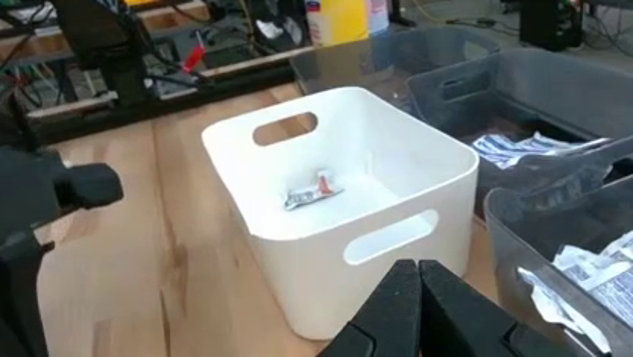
[request] Estimate how far from the lens point (32, 49) is.
[reply] 171.8cm
[request] In this photo, does point (47, 139) lie less than 46cm from the point the shot was taken from? Yes or no?
[reply] No
[request] does point (157, 252) exceed 96cm in distance from the camera
Yes or no?
[reply] No
[request] Does point (187, 296) lie beyond 80cm of the camera? Yes or no?
[reply] No
[request] I need to know if point (87, 321) is closer than 61cm to the camera. Yes or no?
[reply] Yes
[request] How far is point (481, 284) from me, looking through this camera?
[reply] 29.6cm
